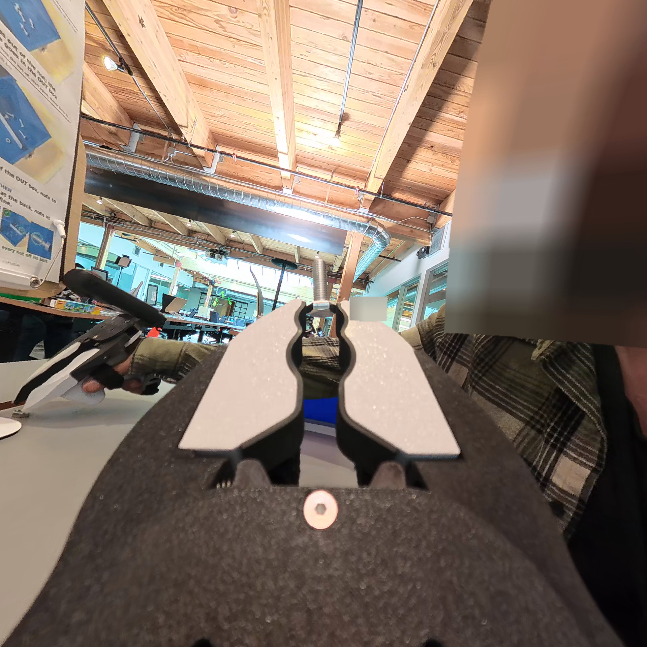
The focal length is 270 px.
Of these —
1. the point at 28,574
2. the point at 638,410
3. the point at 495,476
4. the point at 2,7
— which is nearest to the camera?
the point at 495,476

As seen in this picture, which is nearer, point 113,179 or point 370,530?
point 370,530

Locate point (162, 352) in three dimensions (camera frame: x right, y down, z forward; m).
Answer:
(-0.227, 0.042, 0.384)

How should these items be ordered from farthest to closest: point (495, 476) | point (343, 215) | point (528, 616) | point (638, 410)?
point (343, 215), point (638, 410), point (495, 476), point (528, 616)

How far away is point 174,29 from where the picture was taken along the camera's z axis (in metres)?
2.525

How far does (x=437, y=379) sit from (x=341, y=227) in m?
4.250

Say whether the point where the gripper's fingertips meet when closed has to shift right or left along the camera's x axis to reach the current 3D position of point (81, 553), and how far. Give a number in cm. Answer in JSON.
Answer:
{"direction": "left", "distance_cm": 4.1}

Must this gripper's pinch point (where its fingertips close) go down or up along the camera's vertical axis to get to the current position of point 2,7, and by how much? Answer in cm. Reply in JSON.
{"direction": "up", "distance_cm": 29.1}

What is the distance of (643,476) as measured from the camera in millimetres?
212

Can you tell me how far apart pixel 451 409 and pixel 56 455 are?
14.17 inches

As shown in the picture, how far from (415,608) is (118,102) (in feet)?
18.115

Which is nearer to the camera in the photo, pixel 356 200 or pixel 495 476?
pixel 495 476

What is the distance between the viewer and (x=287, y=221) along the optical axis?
445.2cm

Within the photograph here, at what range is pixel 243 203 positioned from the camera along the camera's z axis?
3.972 m

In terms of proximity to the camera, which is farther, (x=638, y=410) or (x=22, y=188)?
(x=22, y=188)

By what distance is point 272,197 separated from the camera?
3.918m

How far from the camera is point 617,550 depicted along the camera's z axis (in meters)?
0.217

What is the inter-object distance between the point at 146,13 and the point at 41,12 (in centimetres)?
328.4

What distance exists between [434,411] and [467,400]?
1.2 centimetres

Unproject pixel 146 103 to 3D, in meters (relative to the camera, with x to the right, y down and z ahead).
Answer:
(-2.341, -2.897, 3.582)

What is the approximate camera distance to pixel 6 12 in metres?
0.263

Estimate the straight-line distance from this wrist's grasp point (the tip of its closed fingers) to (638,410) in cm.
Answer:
28.6

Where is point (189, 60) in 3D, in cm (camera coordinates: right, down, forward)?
(-138.5, -271.6, 280.7)

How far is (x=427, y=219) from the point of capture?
169.41 inches

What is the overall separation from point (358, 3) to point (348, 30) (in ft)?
0.938

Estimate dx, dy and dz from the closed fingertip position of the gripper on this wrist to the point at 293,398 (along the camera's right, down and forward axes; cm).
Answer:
(-0.8, 3.1, -6.8)

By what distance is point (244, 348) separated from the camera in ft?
0.306
